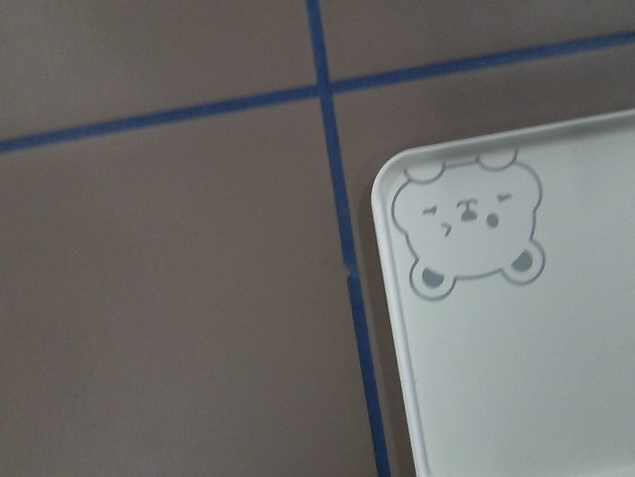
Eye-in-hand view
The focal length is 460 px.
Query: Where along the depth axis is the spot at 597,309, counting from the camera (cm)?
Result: 34.7
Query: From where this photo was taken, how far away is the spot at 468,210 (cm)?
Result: 34.8
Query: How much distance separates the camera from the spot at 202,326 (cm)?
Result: 35.5
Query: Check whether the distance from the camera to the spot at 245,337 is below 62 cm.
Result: Yes
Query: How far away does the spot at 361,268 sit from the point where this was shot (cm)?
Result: 35.2
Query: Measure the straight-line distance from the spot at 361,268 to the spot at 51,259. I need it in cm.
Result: 24.0
